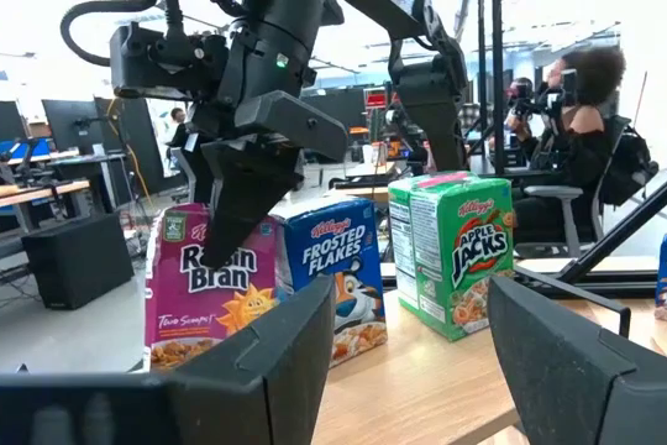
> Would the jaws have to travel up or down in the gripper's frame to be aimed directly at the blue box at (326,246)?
Down
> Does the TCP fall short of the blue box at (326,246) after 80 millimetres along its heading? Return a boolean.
True
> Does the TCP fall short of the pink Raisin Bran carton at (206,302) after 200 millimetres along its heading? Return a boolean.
False
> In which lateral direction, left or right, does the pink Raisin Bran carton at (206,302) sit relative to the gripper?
Left
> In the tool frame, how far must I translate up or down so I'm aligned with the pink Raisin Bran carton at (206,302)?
Down 76 millimetres
